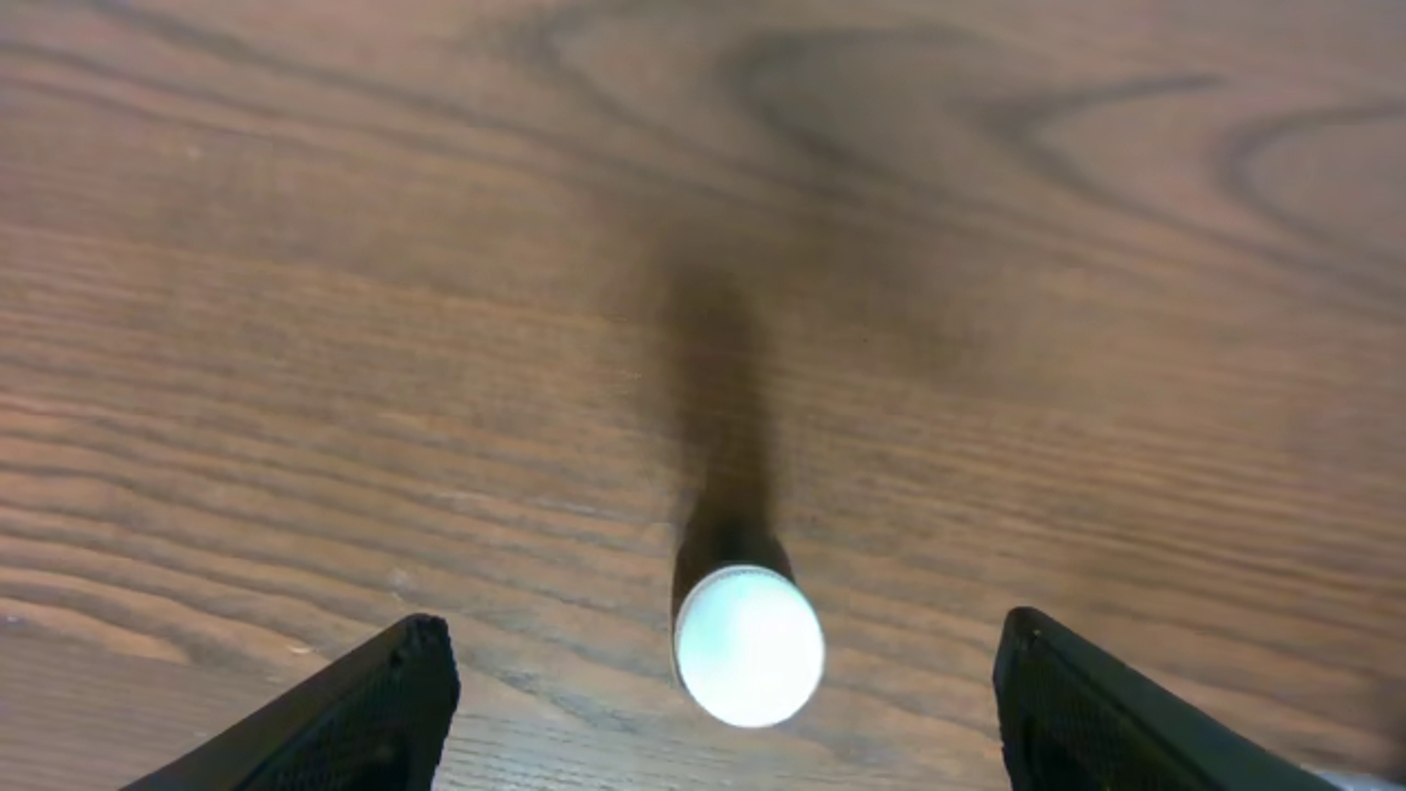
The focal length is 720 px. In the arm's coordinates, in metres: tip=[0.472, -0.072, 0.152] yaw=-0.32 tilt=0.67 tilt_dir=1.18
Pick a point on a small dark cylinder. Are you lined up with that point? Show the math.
Small dark cylinder: pixel (748, 644)
Where the gripper would land if lowered vertically: (689, 615)
Gap right in the picture ≈ 0.011 m
Gap up in the picture ≈ -0.006 m
Picture right, in the arm's axes = (cos(yaw), sin(yaw)) = (cos(-0.32), sin(-0.32)) = (0.949, -0.315)
Picture up, in the arm's axes = (-sin(yaw), cos(yaw)) = (0.315, 0.949)
Move = gap right × picture right + gap up × picture up = 0.011 × (0.949, -0.315) + (-0.006) × (0.315, 0.949) = (0.009, -0.009) m
Goal = tip + move = (0.472, -0.072) + (0.009, -0.009) = (0.481, -0.081) m
Length of the move = √(0.009² + (-0.009)²) = 0.013 m
Lined up (within 0.02 m)? 0.013 < 0.02, so yes
